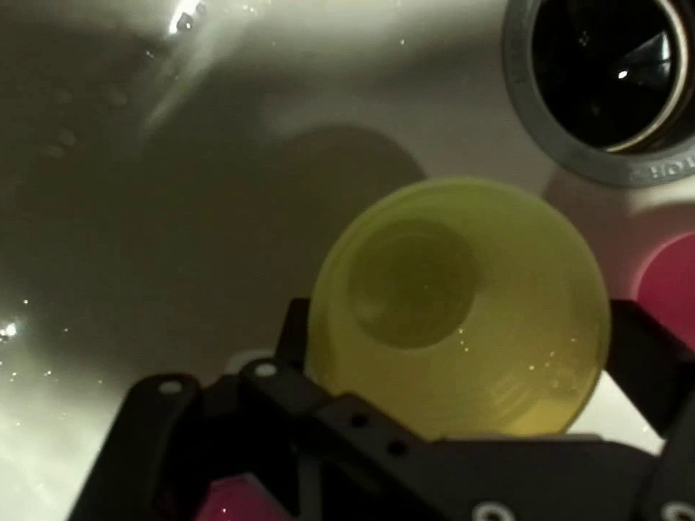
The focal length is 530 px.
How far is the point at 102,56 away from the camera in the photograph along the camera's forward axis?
20.2 cm

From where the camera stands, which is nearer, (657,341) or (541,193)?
(657,341)

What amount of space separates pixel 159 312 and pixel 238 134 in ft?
0.254

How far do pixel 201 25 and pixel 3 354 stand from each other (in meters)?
0.151

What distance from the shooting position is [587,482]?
8.5 centimetres

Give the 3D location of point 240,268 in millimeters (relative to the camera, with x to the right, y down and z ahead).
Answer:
(-43, 3, 213)

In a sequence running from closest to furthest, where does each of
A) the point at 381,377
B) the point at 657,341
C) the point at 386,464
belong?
1. the point at 386,464
2. the point at 657,341
3. the point at 381,377

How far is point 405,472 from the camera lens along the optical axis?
0.255 ft

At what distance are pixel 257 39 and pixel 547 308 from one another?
14.4 centimetres

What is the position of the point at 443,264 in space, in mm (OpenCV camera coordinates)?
(36, 1, 196)

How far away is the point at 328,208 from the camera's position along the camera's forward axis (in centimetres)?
21.1

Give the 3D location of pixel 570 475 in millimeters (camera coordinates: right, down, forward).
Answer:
(37, 35, 87)

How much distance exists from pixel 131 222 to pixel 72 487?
0.370 ft

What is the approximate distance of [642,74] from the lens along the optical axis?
23.3 cm

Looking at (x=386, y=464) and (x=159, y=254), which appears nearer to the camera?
(x=386, y=464)

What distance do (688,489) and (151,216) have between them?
191 mm

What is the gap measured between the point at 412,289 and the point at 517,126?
0.254ft

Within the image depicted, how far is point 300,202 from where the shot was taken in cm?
21.0

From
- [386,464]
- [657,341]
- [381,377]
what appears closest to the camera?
[386,464]

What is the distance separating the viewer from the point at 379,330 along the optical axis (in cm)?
20.3

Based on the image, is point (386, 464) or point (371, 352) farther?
point (371, 352)

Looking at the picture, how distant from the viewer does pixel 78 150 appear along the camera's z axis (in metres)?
0.206

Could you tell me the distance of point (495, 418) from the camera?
6.76 inches
